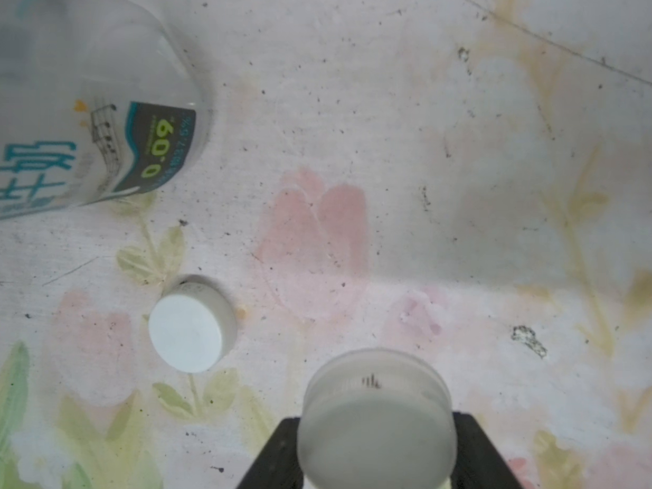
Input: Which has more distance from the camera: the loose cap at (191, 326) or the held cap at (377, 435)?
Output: The loose cap, it's more distant.
